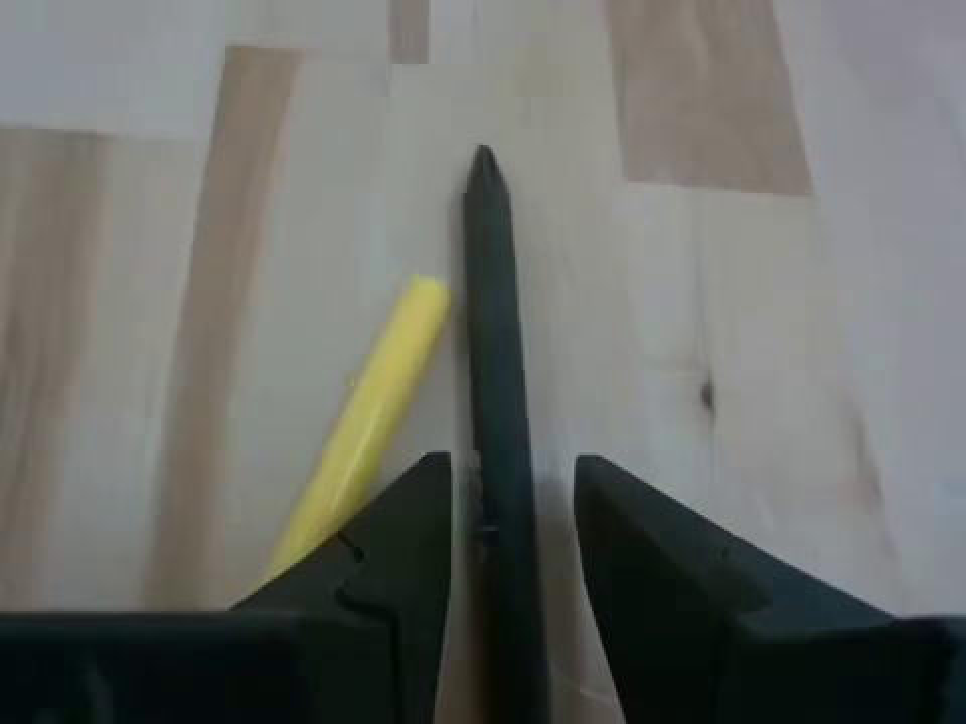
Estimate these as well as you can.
Where do I need to move, side to side and up and down, to be pointing at the black pen @ (492, 344)? Reply in plain English.
Move the gripper 0.4 cm left and 1.7 cm up.
How far is the yellow pen @ (361, 421) from the end effector fingertips? Reply in plain English.
The yellow pen @ (361, 421) is 2.8 cm away.
How far is it, along the gripper's heading, from the fingertips to the black pen @ (492, 344)? Reply in plain English.
1.8 cm along the approach axis.
